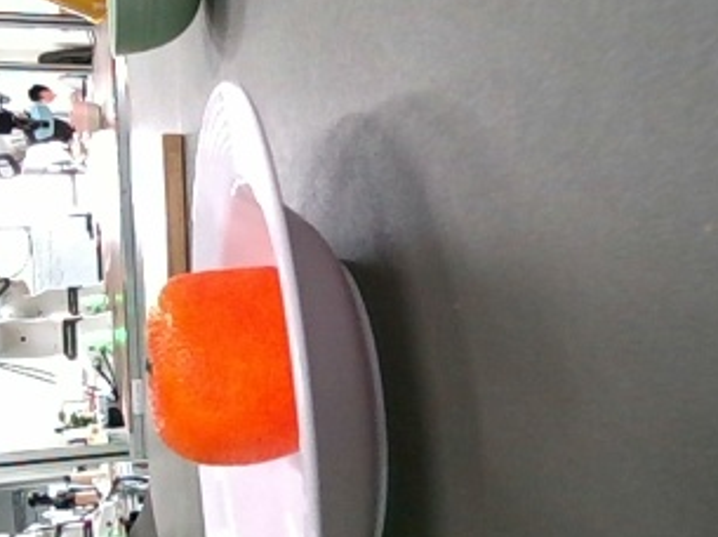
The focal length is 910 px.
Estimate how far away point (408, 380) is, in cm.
23.7
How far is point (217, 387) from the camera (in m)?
0.247
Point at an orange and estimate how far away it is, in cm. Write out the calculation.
Pixel: (217, 335)
Edges: (210, 271), (228, 463)
Size in pixels = sqrt((228 - 210)^2 + (463 - 271)^2) = 193 px
Real size ≈ 5.5 cm
Distance = focal length * real size / size in pixels = 910 * 5.5 / 193 = 25.9 cm
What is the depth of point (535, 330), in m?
0.171
